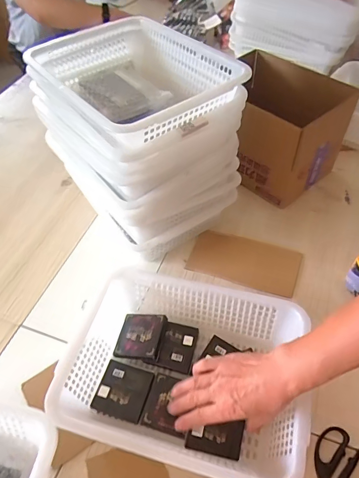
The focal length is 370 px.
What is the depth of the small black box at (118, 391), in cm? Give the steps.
Edge pixels: (130, 366), (112, 417)
Physical size ~ 8.8 cm
Size in pixels = sqrt((130 - 112)**2 + (417 - 366)**2) = 54 px
Depth = focal length * physical size / size in pixels = 370 * 8.8 / 54 = 60.3 cm
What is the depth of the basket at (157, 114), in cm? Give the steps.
Edge pixels: (23, 55), (251, 72)
Physical size ~ 40.0 cm
Size in pixels = sqrt((251 - 23)**2 + (72 - 55)**2) = 229 px
Depth = focal length * physical size / size in pixels = 370 * 40.0 / 229 = 64.6 cm
